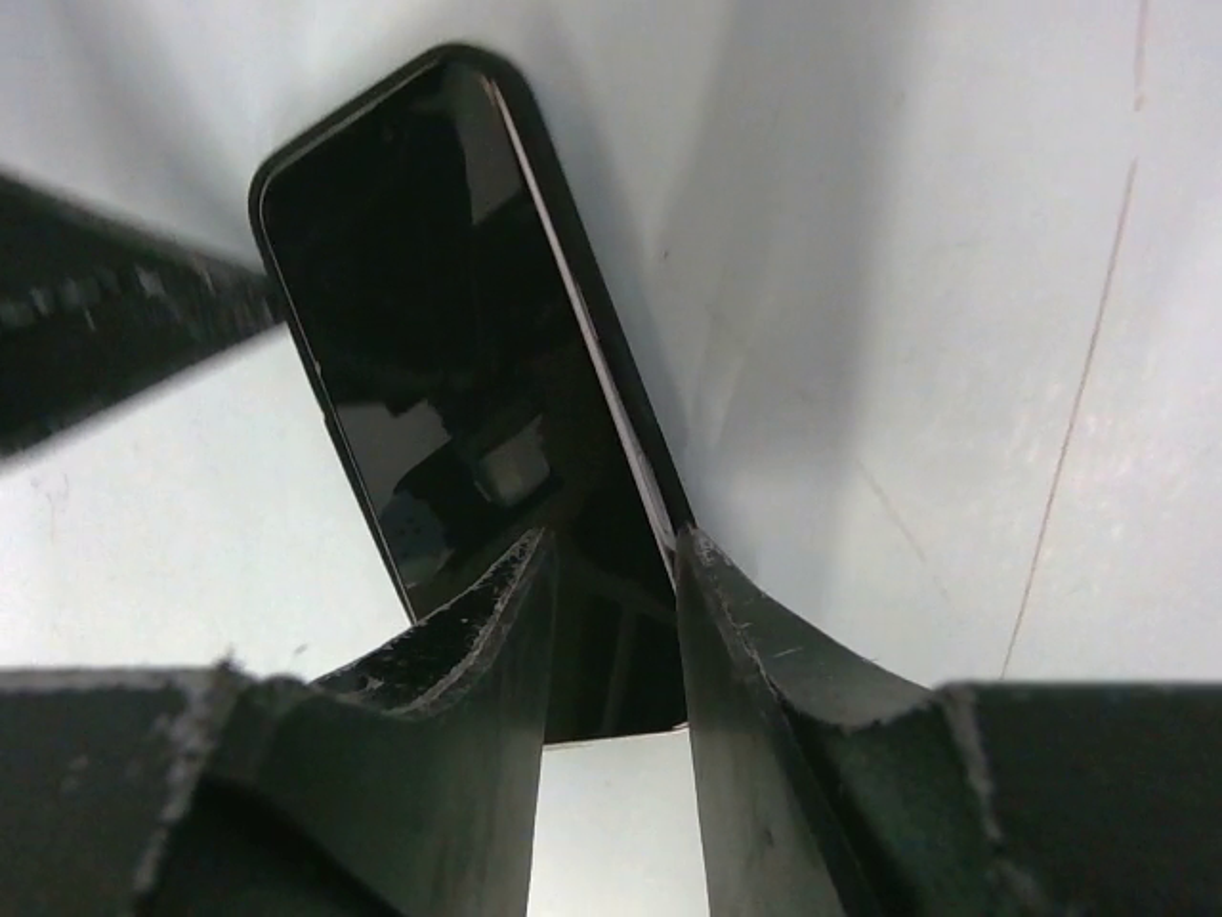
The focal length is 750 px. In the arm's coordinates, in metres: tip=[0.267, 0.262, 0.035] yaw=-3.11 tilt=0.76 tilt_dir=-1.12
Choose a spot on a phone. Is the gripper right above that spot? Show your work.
Phone: pixel (422, 237)
Spot straight below the gripper: (633, 532)
Offset right in the image ≈ -0.045 m
Offset up in the image ≈ 0.061 m
Image right, in the arm's axes = (cos(yaw), sin(yaw)) = (cos(-3.11), sin(-3.11)) = (-1.000, -0.032)
Image up, in the arm's axes = (-sin(yaw), cos(yaw)) = (0.032, -1.000)
Move = offset right × image right + offset up × image up = -0.045 × (-1.000, -0.032) + 0.061 × (0.032, -1.000) = (0.047, -0.060) m
New position = tip + move = (0.267, 0.262) + (0.047, -0.060) = (0.314, 0.202) m
Distance to move = √(0.047² + (-0.060)²) = 0.076 m
Lined up (within 0.02 m)? 0.076 ≥ 0.02, so no
